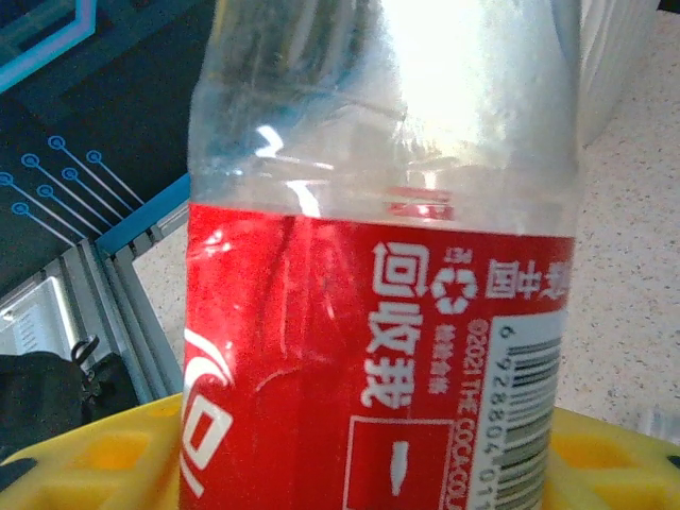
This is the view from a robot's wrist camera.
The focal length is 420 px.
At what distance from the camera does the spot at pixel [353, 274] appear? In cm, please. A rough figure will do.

5 cm

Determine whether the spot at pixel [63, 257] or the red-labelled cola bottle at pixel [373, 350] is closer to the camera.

The red-labelled cola bottle at pixel [373, 350]

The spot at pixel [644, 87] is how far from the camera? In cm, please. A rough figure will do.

45 cm

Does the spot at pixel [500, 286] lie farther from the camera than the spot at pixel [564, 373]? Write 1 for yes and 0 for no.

0

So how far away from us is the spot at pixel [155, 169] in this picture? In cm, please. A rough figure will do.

59 cm

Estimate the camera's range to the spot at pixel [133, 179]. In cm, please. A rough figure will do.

58 cm

